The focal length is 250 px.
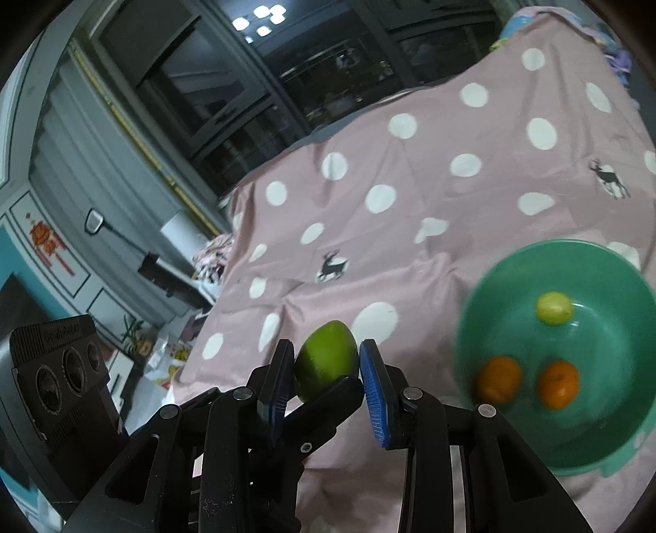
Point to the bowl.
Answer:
[615, 451]

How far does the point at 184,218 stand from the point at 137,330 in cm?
150.2

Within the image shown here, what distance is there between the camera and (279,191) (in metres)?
0.674

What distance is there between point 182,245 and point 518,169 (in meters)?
1.375

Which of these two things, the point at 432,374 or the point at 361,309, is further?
the point at 361,309

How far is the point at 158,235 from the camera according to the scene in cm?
137.4

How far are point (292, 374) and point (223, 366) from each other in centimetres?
40.9

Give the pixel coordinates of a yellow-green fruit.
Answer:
(554, 308)

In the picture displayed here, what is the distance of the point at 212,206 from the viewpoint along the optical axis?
4.068 feet

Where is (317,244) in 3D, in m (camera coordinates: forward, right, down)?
(0.577, -0.022, -0.086)

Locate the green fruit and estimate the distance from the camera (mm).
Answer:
(325, 356), 116 mm

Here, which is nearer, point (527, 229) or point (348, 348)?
point (348, 348)

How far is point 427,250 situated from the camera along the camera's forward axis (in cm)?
32.5

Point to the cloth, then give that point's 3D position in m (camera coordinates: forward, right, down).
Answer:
(410, 204), at (0.463, 0.164, -0.151)

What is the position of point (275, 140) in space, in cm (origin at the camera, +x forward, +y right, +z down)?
(117.8, -27.3, -75.4)

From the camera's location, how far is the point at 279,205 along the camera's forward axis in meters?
0.690

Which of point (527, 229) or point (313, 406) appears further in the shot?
point (527, 229)

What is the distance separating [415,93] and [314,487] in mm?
750

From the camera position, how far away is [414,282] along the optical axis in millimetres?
330

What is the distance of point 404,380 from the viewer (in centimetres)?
8.9

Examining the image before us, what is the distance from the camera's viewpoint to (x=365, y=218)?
0.522 metres
